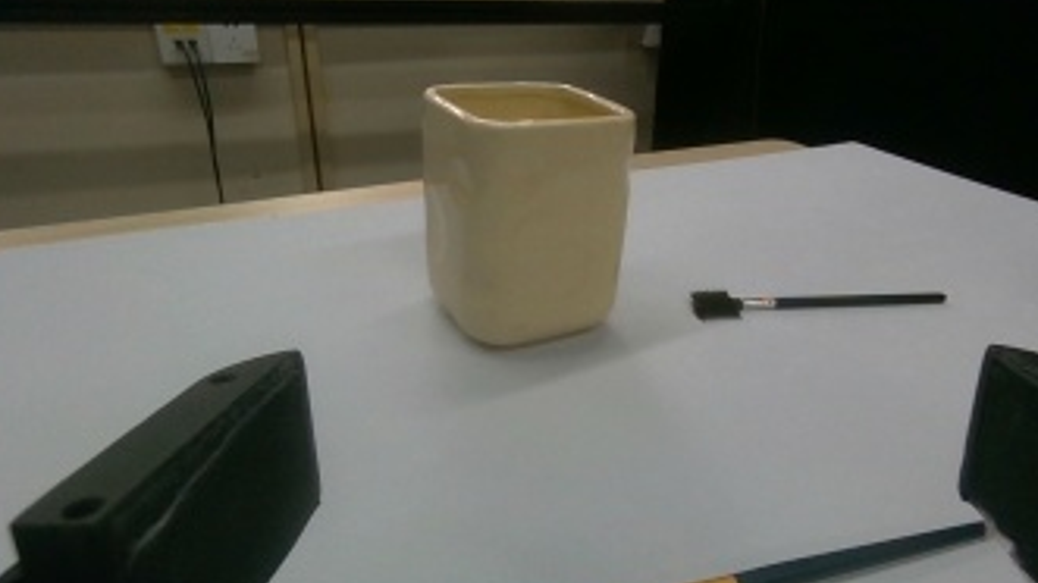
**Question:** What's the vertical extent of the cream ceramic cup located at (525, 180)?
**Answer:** It stands 11.0 cm high.

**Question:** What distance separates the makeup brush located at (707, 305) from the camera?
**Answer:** Approximately 38.0 cm.

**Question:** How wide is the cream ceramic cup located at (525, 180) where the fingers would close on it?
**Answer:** Close to 9.4 cm.

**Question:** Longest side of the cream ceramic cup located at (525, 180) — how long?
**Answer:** Somewhere around 13.6 cm.

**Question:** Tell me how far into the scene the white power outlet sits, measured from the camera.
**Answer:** About 127.3 cm from the camera.

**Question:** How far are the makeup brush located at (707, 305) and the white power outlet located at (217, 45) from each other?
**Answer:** I'd say 127.3 cm.

